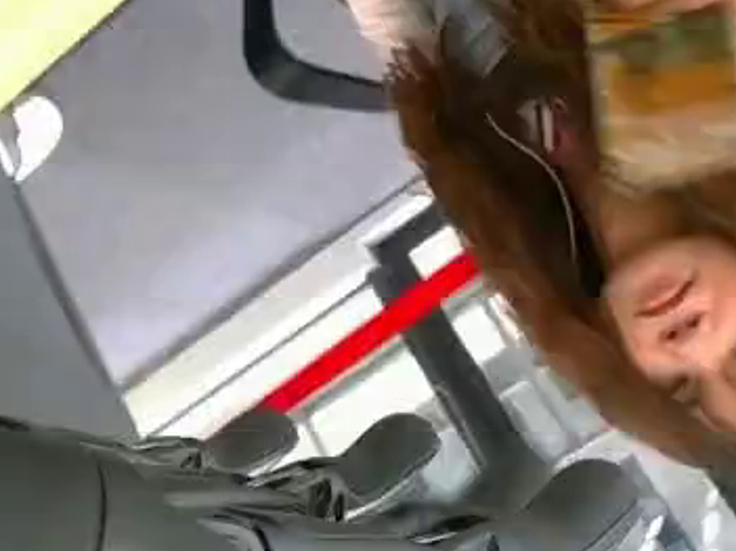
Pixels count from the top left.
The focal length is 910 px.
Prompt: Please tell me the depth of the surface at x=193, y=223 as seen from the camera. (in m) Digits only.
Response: 2.84

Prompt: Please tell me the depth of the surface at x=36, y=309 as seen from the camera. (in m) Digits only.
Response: 1.46

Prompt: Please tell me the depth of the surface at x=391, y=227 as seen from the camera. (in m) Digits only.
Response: 3.64

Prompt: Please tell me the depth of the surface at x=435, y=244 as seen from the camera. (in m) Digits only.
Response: 3.72

